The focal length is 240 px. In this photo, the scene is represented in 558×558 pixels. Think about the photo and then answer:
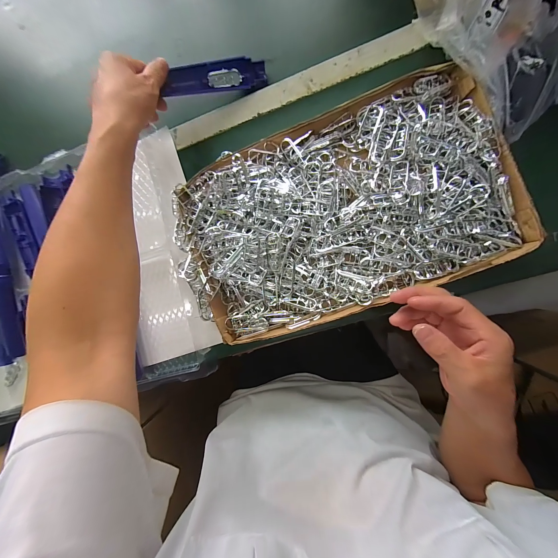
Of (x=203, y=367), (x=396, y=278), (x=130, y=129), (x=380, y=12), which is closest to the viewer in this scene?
(x=130, y=129)

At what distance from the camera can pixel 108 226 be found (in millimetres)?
252

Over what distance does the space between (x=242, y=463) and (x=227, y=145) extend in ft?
1.61

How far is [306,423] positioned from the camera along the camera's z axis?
381mm

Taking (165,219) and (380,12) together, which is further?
(380,12)

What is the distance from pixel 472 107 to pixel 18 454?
0.56m

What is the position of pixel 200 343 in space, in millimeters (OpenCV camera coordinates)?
(-125, 103, 388)

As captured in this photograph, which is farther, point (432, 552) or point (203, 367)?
point (203, 367)

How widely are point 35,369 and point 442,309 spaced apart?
1.201 ft

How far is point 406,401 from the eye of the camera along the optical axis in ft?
1.42

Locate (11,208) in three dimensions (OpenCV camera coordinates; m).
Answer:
(-0.484, -0.128, 0.437)

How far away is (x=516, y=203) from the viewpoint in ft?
0.98

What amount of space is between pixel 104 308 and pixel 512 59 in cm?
55.1

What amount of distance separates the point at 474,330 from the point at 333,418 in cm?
23.9

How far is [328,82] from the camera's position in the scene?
1.196 feet

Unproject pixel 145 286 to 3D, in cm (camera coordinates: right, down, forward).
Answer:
(-22.9, 1.3, 41.5)

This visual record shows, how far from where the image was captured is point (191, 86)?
381 mm

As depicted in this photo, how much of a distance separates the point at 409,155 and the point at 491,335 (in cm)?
24.1

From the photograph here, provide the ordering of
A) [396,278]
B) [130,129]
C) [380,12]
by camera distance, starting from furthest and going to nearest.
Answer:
1. [380,12]
2. [396,278]
3. [130,129]

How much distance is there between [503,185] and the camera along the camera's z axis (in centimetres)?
29.4

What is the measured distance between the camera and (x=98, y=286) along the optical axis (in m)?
0.23

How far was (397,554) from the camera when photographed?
0.724 feet

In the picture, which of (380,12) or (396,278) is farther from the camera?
(380,12)
